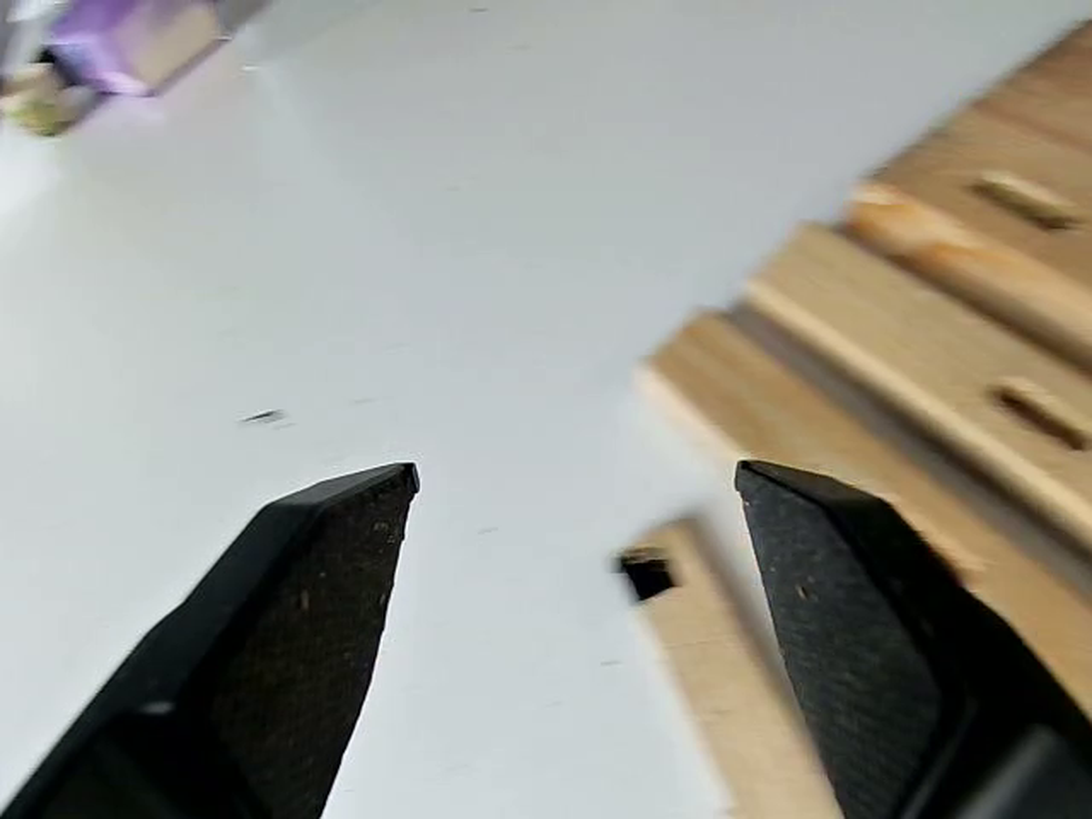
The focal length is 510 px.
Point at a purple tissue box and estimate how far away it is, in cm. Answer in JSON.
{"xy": [127, 46], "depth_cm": 41.1}
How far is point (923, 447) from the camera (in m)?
0.168
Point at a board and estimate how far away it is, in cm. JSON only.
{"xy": [714, 632], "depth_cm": 15.5}
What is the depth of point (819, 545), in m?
0.070
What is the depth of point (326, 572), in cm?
6.8
